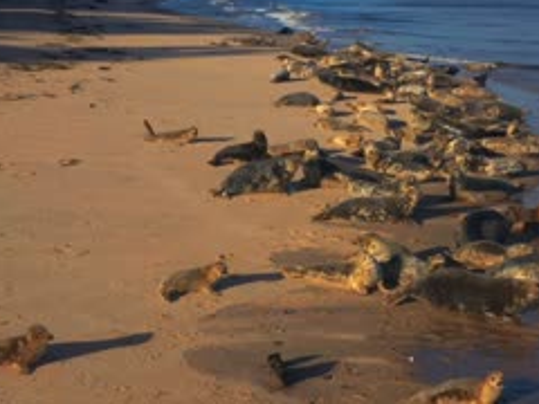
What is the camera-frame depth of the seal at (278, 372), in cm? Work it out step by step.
Edges: (271, 352), (284, 388)
Real size across the line of sight ≈ 22.7 cm
Size in pixels = sqrt((284 - 271)^2 + (388 - 352)^2) = 38 px
Focal length ≈ 950 px
Distance from the camera = focal length * real size / size in pixels = 950 * 22.7 / 38 = 567.5 cm
